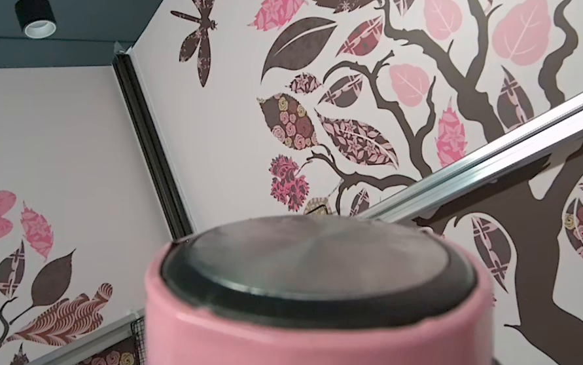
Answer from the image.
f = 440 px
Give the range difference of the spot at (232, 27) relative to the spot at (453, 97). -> Around 22.1 centimetres, I think.
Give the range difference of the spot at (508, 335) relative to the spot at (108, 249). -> Around -28.8 centimetres, I think.
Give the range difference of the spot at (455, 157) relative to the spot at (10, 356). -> Around -14.9 centimetres, I think.
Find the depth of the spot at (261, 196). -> The depth is 74.2 centimetres.
